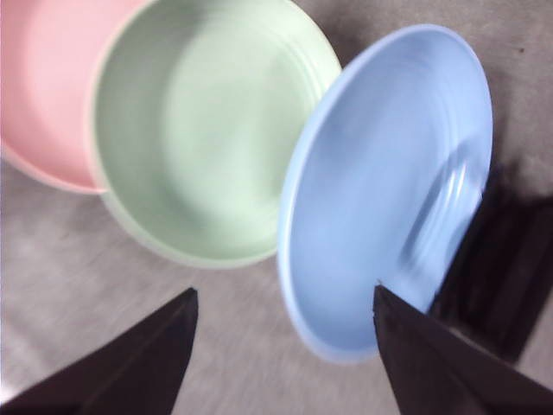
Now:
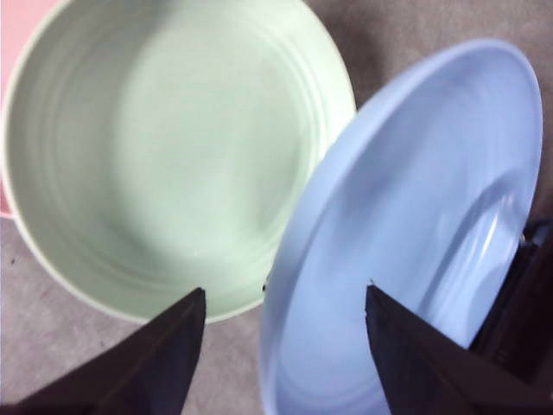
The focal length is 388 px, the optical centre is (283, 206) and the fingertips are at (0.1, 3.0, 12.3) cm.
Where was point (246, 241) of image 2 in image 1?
[265, 202]
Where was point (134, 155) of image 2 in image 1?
[177, 134]
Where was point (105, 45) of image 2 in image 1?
[154, 50]
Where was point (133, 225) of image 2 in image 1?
[179, 189]
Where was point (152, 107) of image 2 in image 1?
[189, 97]
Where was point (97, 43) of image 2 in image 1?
[149, 48]
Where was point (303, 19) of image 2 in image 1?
[304, 25]
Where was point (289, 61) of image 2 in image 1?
[295, 60]
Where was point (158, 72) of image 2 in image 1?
[194, 69]
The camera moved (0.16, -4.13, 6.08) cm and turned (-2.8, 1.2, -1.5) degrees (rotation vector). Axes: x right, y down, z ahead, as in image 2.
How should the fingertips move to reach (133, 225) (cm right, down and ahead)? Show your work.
Same point in image 1: (179, 189)
Lens distortion: small
Corrected for the turn = (179, 189) rotated by (2.8, -1.2, 1.5) degrees = (171, 167)
Parallax in y = 167 - 225 = -58 px
Pixels from centre = 167 - 206 = -39 px
Depth = (focal length · move down - pixels from centre · move ahead) / parallax = (388 · (-4.13) - (-39) · 6.08) / (-58) = (-1602.44 - (-237.12)) / (-58) = -1365.32 / (-58) = 23.5 cm
Right of the camera = (x - centre x) · depth / focal length = (133 - 283) · 23.5 / 388 = -9.1 cm
Down from the camera = (y - centre y) · depth / focal length = (225 - 206) · 23.5 / 388 = 1.2 cm
Offset = (right, down, depth) - fingertips = (-9.1, 1.2, 23.5) - (0.1, 3.0, 12.3) = (-9.2, -1.8, 11.2) cm
Between the fingers? no
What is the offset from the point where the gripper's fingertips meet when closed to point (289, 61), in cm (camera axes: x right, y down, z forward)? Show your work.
Same point in image 1: (295, 60)
Lens distortion: small
Corrected for the turn = (295, 60) rotated by (2.8, -1.2, 1.5) degrees = (291, 38)
Parallax in y = 38 - 61 = -23 px
Pixels from centre = 38 - 206 = -168 px
Depth = (focal length · move down - pixels from centre · move ahead) / parallax = (388 · (-4.13) - (-168) · 6.08) / (-23) = (-1602.44 - (-1021.44)) / (-23) = -581 / (-23) = 25.3 cm
Right of the camera = (x - centre x) · depth / focal length = (289 - 283) · 25.3 / 388 = 0.4 cm
Down from the camera = (y - centre y) · depth / focal length = (61 - 206) · 25.3 / 388 = -9.5 cm
Offset = (right, down, depth) - fingertips = (0.4, -9.5, 25.3) - (0.1, 3.0, 12.3) = (0.3, -12.5, 13.0) cm
Between the fingers? no
